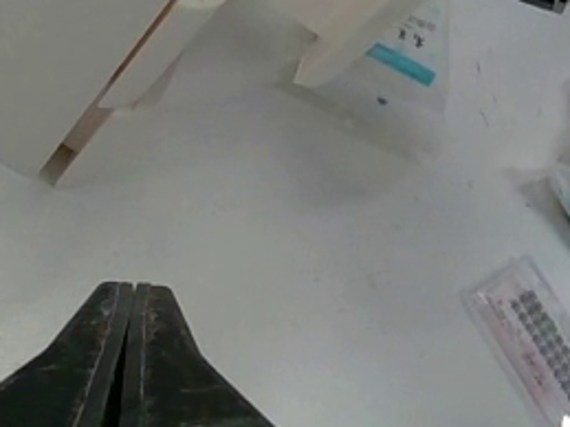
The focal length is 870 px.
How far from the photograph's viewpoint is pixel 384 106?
0.547 meters

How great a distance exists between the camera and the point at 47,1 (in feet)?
1.038

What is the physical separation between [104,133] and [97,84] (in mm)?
35

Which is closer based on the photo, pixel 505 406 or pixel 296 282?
pixel 296 282

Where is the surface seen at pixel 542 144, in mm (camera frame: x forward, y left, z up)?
(665, -186, 51)

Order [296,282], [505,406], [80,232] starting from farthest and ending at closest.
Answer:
[505,406], [296,282], [80,232]

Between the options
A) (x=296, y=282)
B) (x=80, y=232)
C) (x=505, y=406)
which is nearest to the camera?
(x=80, y=232)

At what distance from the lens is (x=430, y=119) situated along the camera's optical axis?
1.849 feet

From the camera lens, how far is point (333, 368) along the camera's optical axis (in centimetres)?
47.4

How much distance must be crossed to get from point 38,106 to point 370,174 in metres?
0.245

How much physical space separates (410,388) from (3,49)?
292 millimetres

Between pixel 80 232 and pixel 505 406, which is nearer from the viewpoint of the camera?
pixel 80 232

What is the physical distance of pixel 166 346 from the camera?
10.9 centimetres

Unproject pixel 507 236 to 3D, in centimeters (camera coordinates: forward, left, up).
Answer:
(59.8, -14.5, -1.5)

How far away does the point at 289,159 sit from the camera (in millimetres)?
518

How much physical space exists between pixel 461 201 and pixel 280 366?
0.645 ft

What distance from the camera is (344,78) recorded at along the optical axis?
0.533 meters

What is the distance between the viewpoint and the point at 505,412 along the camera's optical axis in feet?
1.741

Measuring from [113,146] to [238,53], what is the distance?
0.513ft

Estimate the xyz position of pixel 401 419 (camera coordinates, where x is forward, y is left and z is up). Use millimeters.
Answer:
(486, -62, -112)

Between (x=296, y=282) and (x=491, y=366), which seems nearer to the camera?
(x=296, y=282)

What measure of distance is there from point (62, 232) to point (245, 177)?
0.395ft

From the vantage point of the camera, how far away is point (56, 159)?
16.32 inches
